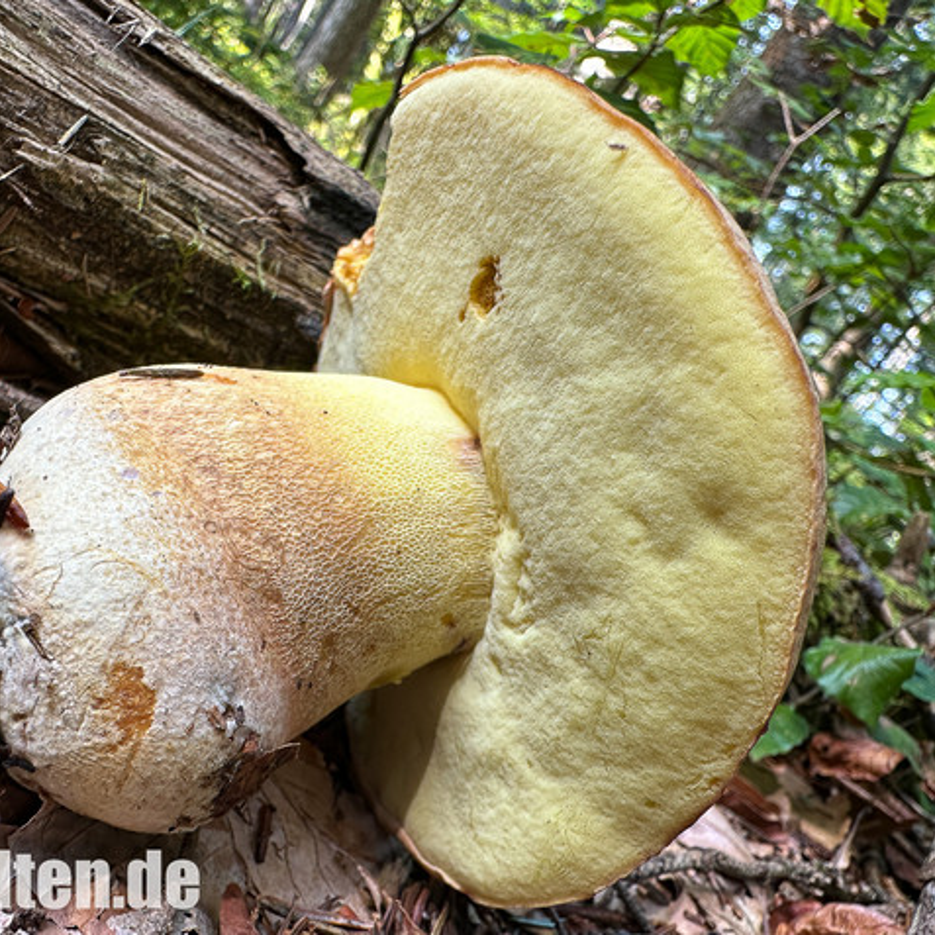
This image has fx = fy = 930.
**Question:** which one closer to camera, the brown leaf at (296, 841) or the mushroom stem at (222, 575)?
A: the brown leaf
B: the mushroom stem
**Answer:** B: the mushroom stem

